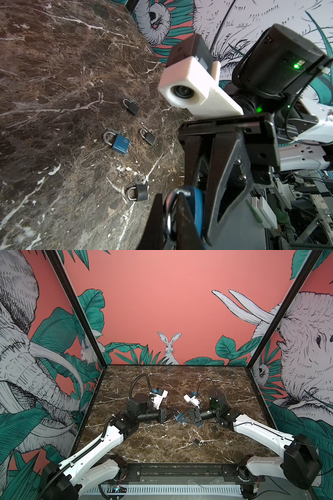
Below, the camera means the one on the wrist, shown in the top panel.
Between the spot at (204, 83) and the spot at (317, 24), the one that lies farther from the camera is the spot at (317, 24).
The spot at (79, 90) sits 34 cm from the camera.
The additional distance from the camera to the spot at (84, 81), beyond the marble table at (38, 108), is 9 cm.
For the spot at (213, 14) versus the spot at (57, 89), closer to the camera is the spot at (57, 89).
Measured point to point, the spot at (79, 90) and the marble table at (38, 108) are 9 cm apart.
